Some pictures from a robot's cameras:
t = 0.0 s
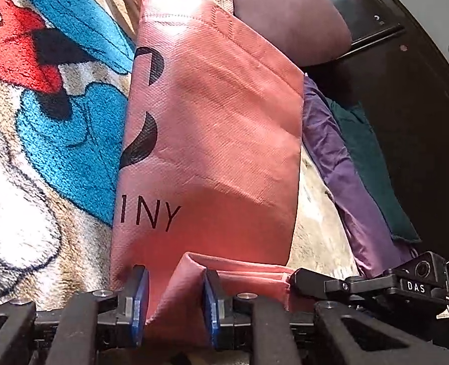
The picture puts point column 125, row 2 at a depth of 30.0 cm.
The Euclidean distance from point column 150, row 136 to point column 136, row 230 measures 4.7 cm.
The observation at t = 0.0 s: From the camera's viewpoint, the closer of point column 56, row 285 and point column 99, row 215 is point column 56, row 285.
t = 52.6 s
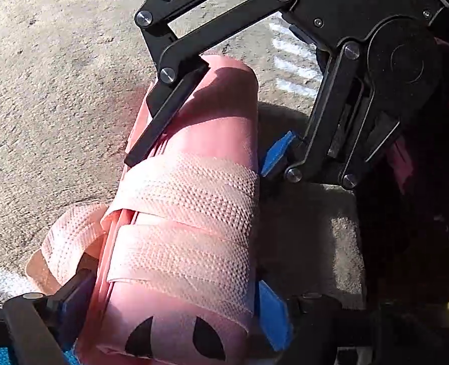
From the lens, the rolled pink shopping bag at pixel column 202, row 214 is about 14.2 cm away.
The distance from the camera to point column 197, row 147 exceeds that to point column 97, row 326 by 5.0 cm.
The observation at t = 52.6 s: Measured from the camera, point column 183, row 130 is 17.0 cm away.
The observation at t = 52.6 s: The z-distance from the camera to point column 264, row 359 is 15.3 cm.
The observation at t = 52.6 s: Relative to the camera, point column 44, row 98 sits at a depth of 19.8 cm.
